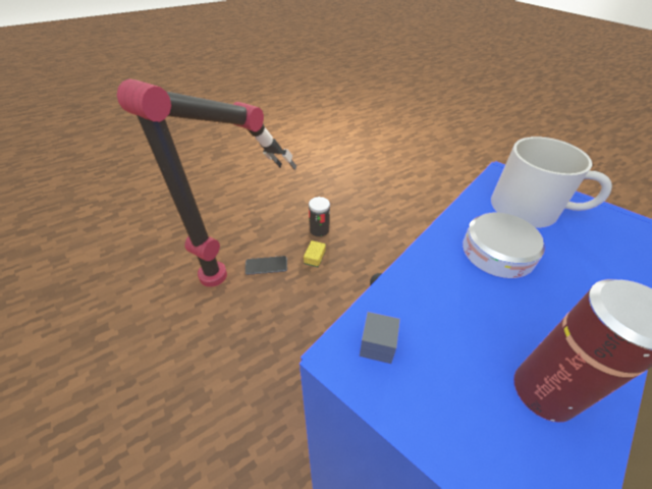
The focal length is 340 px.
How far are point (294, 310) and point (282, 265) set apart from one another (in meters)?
0.192

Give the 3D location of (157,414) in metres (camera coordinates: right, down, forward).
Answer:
(-0.435, 0.438, 0.887)

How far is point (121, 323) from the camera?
1072mm

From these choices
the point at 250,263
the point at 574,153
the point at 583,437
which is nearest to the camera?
the point at 583,437

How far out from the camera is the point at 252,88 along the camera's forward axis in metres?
2.371

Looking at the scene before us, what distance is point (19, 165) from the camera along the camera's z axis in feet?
5.520

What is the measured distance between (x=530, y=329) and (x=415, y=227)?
3.472ft

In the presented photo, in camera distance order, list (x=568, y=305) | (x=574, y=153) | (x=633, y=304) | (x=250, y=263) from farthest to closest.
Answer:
(x=250, y=263)
(x=574, y=153)
(x=568, y=305)
(x=633, y=304)

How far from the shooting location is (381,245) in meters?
1.321

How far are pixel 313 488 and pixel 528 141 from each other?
0.803 m

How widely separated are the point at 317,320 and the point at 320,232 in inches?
14.66

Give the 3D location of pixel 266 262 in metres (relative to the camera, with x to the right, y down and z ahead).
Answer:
(-0.216, 0.065, 1.243)

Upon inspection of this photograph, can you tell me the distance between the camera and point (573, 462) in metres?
0.272

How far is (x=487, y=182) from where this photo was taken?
1.757ft

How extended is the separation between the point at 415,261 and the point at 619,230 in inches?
11.46

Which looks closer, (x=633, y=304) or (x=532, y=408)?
(x=633, y=304)

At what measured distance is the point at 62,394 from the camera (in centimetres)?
91.9

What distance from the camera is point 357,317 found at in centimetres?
36.4

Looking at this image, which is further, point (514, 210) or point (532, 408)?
point (514, 210)

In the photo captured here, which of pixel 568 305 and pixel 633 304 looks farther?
pixel 568 305

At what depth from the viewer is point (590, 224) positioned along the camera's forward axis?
469mm

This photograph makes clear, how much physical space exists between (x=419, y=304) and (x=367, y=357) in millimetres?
89

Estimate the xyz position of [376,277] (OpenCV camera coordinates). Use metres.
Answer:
(0.165, 0.109, 1.127)
